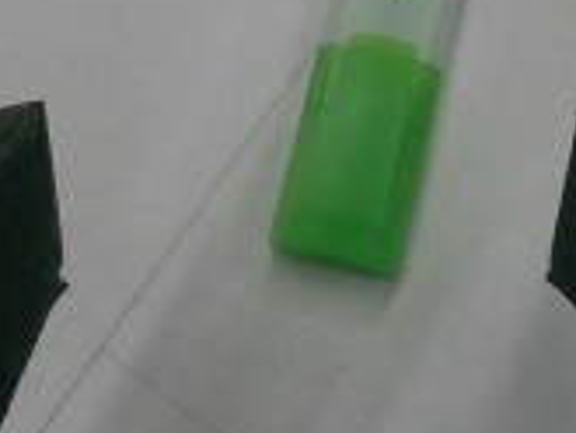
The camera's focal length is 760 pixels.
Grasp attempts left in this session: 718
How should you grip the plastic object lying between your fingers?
Gently, by its opposite sides
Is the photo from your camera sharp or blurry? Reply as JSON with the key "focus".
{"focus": "blurry"}
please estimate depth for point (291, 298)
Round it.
14 centimetres.
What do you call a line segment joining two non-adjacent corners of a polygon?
A diagonal
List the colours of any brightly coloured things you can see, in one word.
Green
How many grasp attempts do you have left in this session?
I have 718 grasp attempts left.
